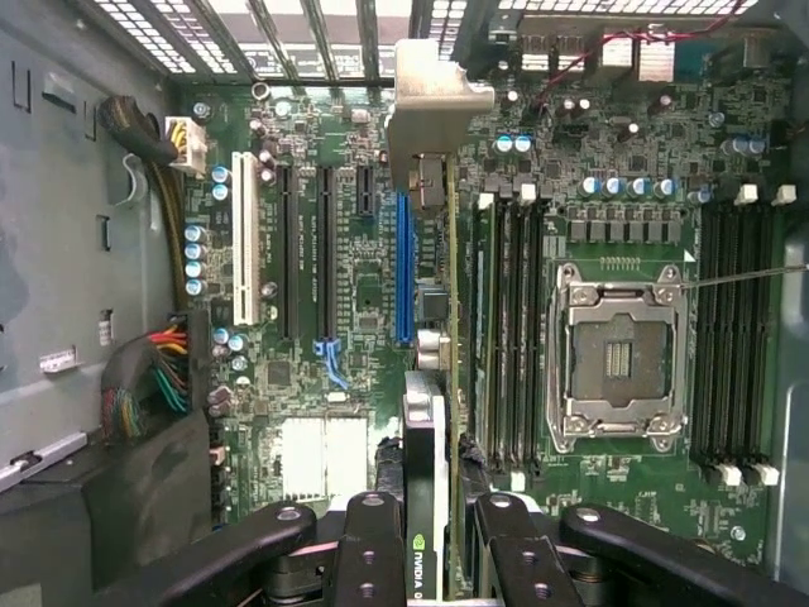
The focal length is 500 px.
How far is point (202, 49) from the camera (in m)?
0.22
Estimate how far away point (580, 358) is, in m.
0.27
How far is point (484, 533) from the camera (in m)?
0.10
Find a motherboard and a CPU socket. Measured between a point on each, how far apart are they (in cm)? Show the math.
Motherboard: at (616, 376), depth ~ 26.9 cm
CPU socket: at (616, 334), depth ~ 26.7 cm
Gap in the image plane ~ 2.3 cm
Depth gap = 26.9 - 26.7 = 0.2 cm
Distance = sqrt(gap in the image plane**2 + depth gap**2) = sqrt(2.3**2 + 0.2**2) = 2.3 cm
